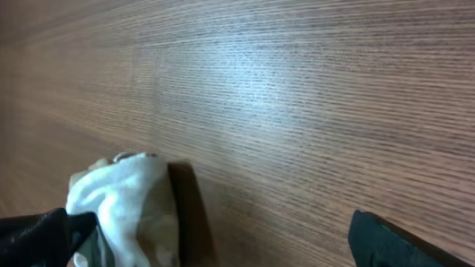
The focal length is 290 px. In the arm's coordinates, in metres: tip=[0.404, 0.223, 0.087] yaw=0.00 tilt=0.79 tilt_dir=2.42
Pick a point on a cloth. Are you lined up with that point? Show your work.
Cloth: pixel (121, 190)
Going straight down, the gripper lands at: (315, 185)
Gap right in the picture ~ -0.131 m
Gap up in the picture ~ -0.012 m
Picture right, in the arm's axes = (cos(yaw), sin(yaw)) = (cos(0.00), sin(0.00)) = (1.000, 0.000)
Picture up, in the arm's axes = (-sin(yaw), cos(yaw)) = (0.000, 1.000)
Move = gap right * picture right + gap up * picture up = -0.131 * (1.000, 0.000) + (-0.012) * (0.000, 1.000) = (-0.131, -0.012) m
Target = tip + move = (0.404, 0.223) + (-0.131, -0.012) = (0.273, 0.211) m
Length of the move = sqrt((-0.131)**2 + (-0.012)**2) = 0.132 m
Lined up (within 0.02 m)? 0.132 >= 0.02, so no
